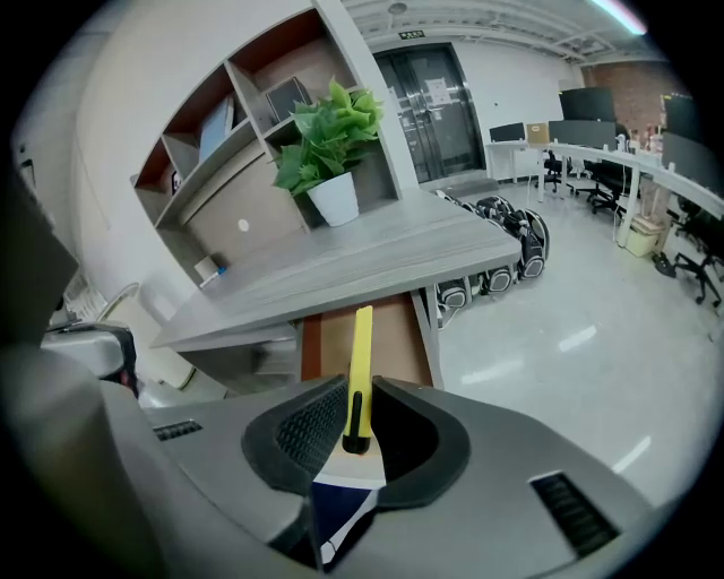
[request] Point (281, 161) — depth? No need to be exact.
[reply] About 34 centimeters.
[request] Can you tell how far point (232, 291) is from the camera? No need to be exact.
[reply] That's 32 centimeters.
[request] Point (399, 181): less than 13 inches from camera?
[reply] No
